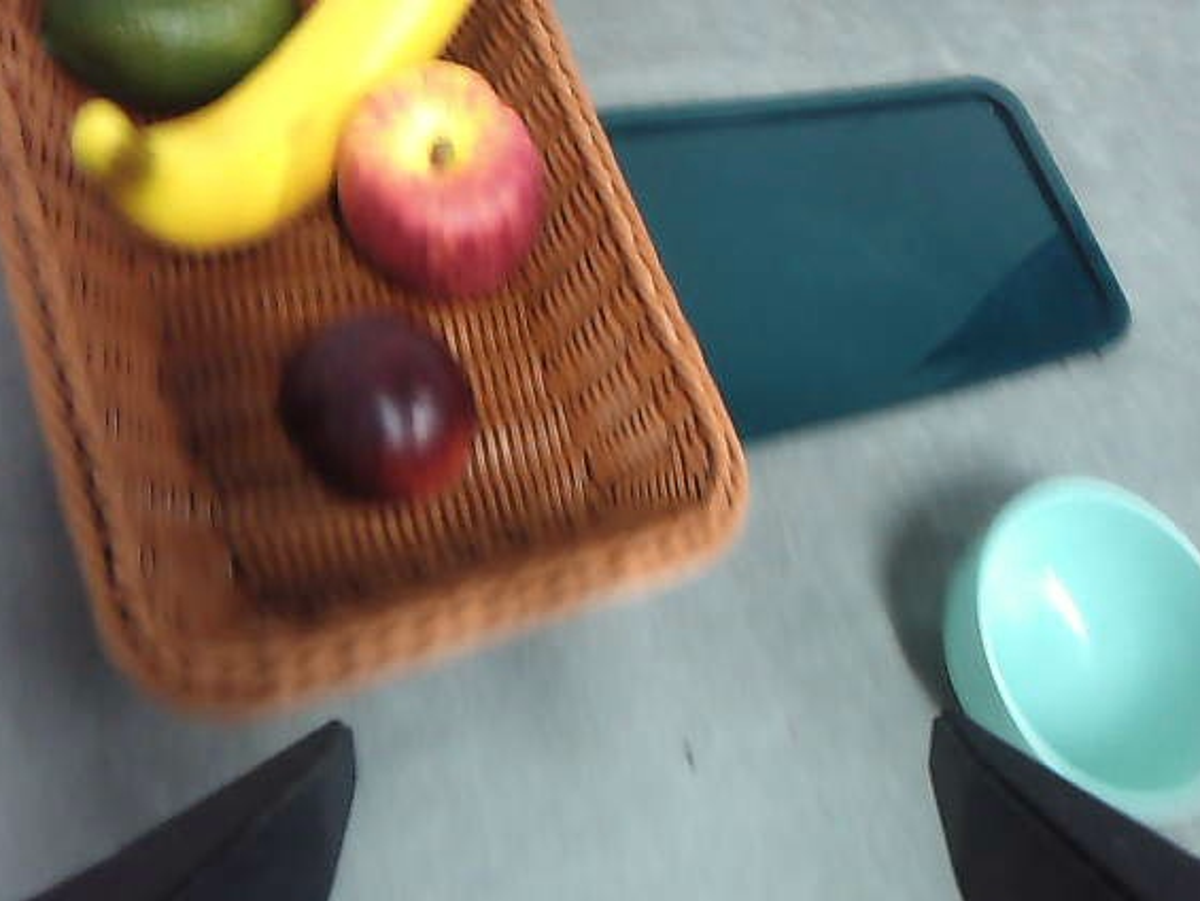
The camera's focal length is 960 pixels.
To reach the basket at (653, 455), which way would the plum need to slide across the image, right or left?
Answer:
Right.
Fingers open to 2.3 centimeters. Is the plum narrow enough for them?
Answer:
No.
From the camera's view, to reach the apple, which way must the basket at (653, 455) travel horizontally?
Answer:
Left.
Going by the picture alone, is the plum up or down from the apple? One word.
Answer:
Down.
quick one: in the image, would the basket at (653, 455) go down or up to get to the apple?
Answer:
Up.
